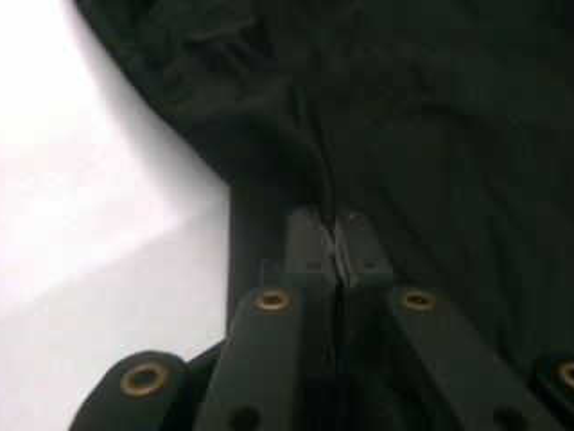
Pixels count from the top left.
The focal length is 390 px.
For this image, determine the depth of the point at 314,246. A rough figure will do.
9cm
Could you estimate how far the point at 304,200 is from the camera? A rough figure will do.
13cm
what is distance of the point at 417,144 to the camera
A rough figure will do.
16cm
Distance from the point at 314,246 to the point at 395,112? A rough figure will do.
10cm
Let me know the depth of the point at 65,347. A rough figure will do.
11cm
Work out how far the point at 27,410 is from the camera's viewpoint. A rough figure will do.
10cm
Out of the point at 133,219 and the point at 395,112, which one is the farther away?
the point at 395,112
